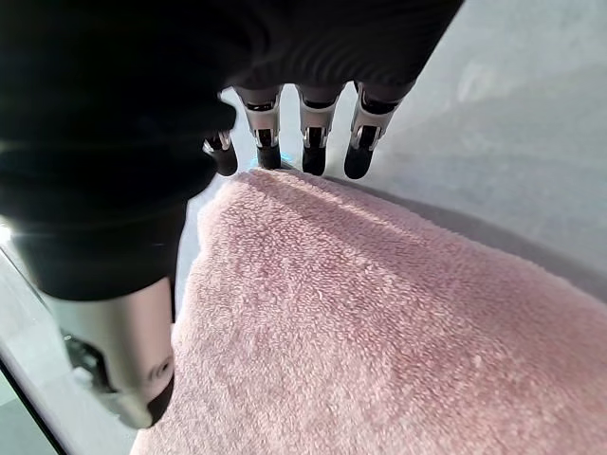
Operator: How far back from the lens is the surface at <548, 322>?
[A] 15.3 cm
[B] 22.6 cm
[C] 49.4 cm
[D] 33.4 cm
Robot: A
Operator: Less than 30 cm between the lens and the surface at <579, 277>?
[A] No
[B] Yes
Robot: B
Operator: Could you estimate how far the surface at <286, 365> is from the camera?
[A] 16.2 cm
[B] 23.3 cm
[C] 11.3 cm
Robot: A
Operator: Judging from the image, how far is the surface at <579, 277> from the surface at <377, 290>?
[A] 3.3 cm
[B] 11.2 cm
[C] 6.1 cm
Robot: B
Operator: what's the real distance the surface at <562, 310> to the surface at <496, 143>
[A] 14.5 cm
[B] 6.3 cm
[C] 9.6 cm
[D] 4.2 cm
Robot: C
Operator: Along the viewing direction, how far away is the surface at <496, 143>?
[A] 17.0 cm
[B] 27.0 cm
Robot: A
Operator: Is the surface at <486, 48> nearer than 7.5 cm to the camera or not?
[A] Yes
[B] No
Robot: B
